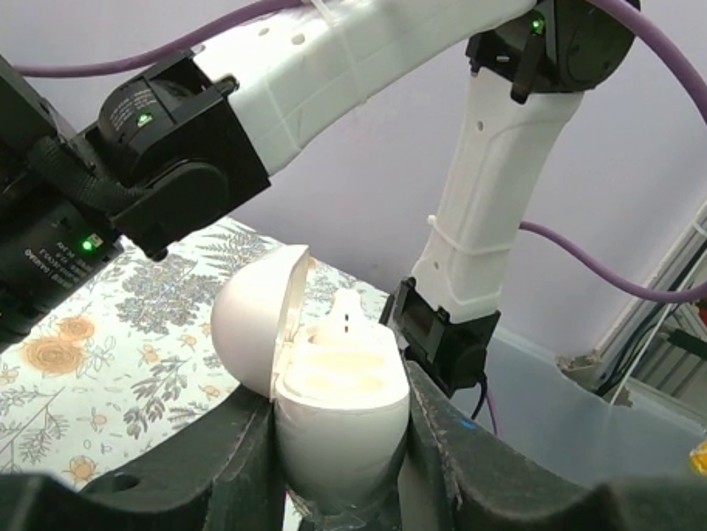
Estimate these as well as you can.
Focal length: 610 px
Along the camera's viewing axis, the surface at <491, 141> is 16.3in out.
Weighing the surface at <54, 319> against the surface at <614, 3> for camera distance, the nearer is the surface at <614, 3>.
The camera is separated from the surface at <316, 3> by 12.0in.
The surface at <212, 291> is at a depth of 25.6in.
From the lens, the surface at <406, 466> is about 3.9in away.
The camera sees the surface at <129, 486> at a depth of 2.8in.
